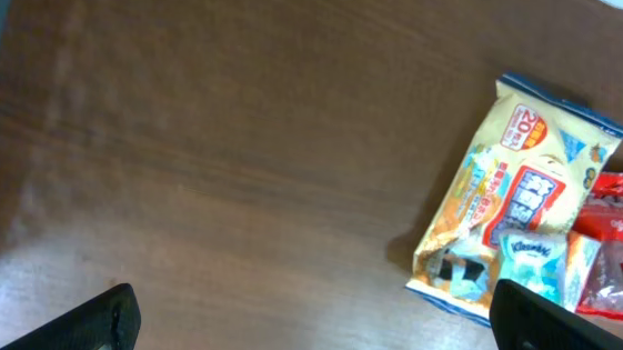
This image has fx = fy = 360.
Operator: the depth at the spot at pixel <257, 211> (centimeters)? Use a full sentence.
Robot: Measured from the camera, the spot at pixel <257, 211> is 33.0 cm away.
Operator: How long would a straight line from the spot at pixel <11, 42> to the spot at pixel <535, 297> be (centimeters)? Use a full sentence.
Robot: The distance of the spot at pixel <11, 42> from the spot at pixel <535, 297> is about 37.6 cm.
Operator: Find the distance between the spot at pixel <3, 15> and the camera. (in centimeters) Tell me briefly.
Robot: The spot at pixel <3, 15> sits 28.0 cm from the camera.
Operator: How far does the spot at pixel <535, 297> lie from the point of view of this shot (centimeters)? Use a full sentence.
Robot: From the lens, the spot at pixel <535, 297> is about 8.3 cm away.
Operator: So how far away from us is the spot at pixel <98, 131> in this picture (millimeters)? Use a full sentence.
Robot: The camera is separated from the spot at pixel <98, 131> by 303 mm.
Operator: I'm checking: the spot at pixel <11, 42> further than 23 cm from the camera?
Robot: yep
